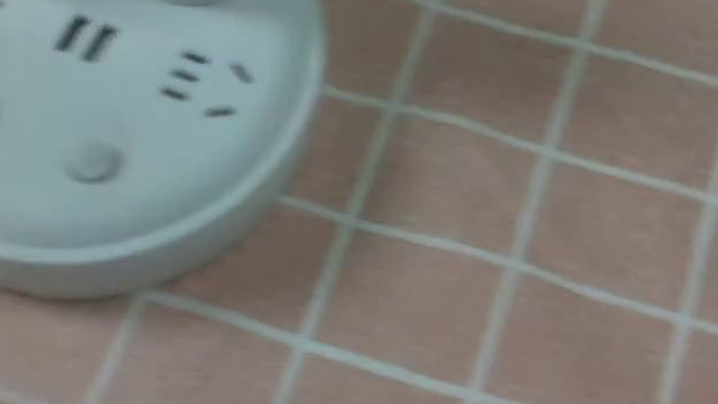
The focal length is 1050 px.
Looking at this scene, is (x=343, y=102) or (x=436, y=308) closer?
(x=436, y=308)

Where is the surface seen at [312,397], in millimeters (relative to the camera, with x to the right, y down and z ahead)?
(-12, 52, 281)

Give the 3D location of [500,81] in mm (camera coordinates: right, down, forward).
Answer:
(42, -36, 327)

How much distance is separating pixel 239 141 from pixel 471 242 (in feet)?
0.241

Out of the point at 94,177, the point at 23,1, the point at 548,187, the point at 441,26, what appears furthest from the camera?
the point at 441,26

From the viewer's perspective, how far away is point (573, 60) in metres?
0.332

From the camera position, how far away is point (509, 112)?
323 mm

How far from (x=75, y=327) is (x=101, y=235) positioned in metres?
0.033

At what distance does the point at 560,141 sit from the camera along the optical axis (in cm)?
32.0

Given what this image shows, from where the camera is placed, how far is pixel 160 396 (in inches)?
10.88

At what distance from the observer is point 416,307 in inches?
11.58

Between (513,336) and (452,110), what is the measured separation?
0.071 meters

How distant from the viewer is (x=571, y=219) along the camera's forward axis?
0.309 meters

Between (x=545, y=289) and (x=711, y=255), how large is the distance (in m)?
0.048

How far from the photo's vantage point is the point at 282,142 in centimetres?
28.3

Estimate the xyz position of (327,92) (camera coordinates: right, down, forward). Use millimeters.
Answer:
(-10, -33, 321)

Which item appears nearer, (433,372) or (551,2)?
(433,372)

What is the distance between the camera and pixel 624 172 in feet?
1.042

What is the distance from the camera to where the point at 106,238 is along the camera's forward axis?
0.266 m

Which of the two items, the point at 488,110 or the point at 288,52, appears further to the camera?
the point at 488,110

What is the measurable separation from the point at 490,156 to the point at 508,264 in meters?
0.034

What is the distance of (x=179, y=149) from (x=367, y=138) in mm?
64

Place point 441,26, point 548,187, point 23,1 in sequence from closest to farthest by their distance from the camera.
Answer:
1. point 23,1
2. point 548,187
3. point 441,26
